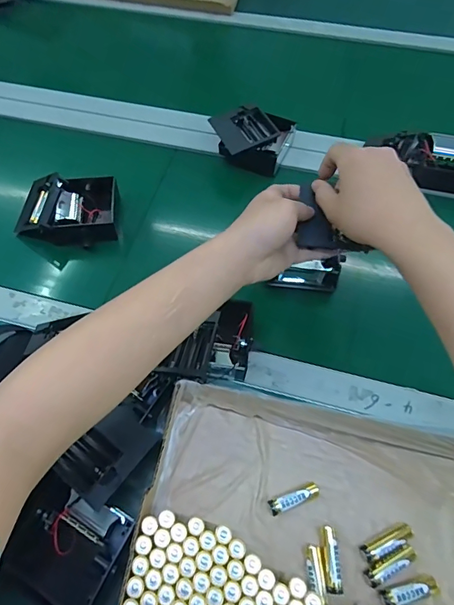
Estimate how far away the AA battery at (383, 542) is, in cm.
37.8
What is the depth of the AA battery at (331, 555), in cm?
37.2
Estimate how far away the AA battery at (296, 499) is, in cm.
39.7
